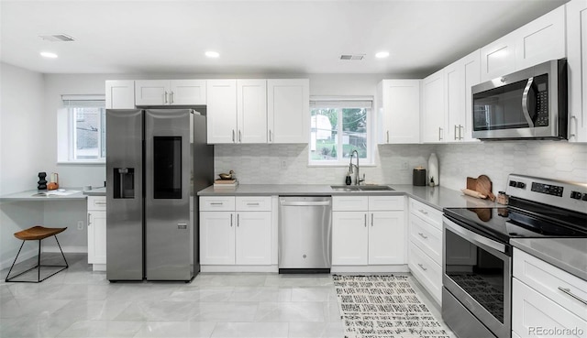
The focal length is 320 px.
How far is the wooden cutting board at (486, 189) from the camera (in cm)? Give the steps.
Opposite edges: (484, 174), (489, 200)
Actual size ≈ 25.3 cm
Size in pixels = √((489 - 484)² + (200 - 174)²) = 26 px
Distance = focal length · actual size / size in pixels = 320 · 25.3 / 26 = 311.4 cm
